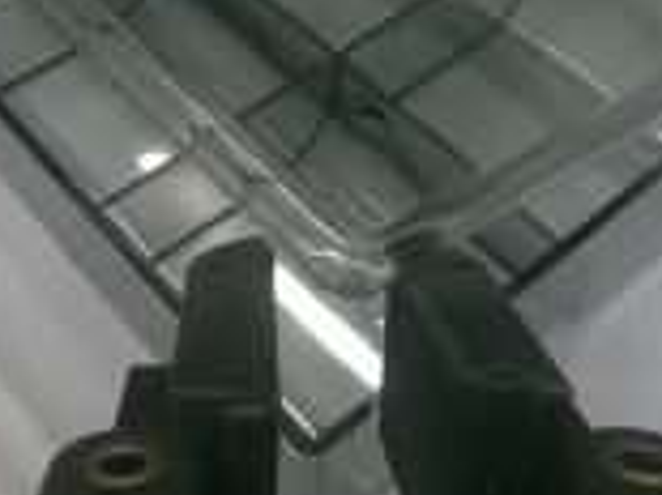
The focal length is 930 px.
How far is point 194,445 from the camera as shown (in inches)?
2.67

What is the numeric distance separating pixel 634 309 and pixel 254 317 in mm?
118

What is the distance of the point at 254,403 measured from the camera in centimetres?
6.9

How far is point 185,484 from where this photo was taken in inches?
2.49

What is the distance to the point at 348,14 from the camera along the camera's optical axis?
21.8 centimetres

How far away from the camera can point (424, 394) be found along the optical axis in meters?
0.082

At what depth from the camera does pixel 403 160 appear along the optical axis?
178 mm

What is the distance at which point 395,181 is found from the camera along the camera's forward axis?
0.600 feet

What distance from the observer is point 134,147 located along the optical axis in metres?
0.192

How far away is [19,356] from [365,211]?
0.235ft

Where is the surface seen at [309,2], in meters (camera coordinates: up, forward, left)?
(0.058, 0.219, 0.006)

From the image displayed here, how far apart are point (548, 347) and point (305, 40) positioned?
7.4 centimetres

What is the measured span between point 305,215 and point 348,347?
62 millimetres

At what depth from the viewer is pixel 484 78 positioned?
0.209 metres

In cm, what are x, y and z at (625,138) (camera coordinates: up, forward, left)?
(1.4, 12.7, -3.8)

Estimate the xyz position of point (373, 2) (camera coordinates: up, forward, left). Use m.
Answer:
(0.058, 0.221, -0.009)

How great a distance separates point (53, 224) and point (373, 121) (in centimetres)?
6.3

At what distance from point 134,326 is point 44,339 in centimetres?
2.2
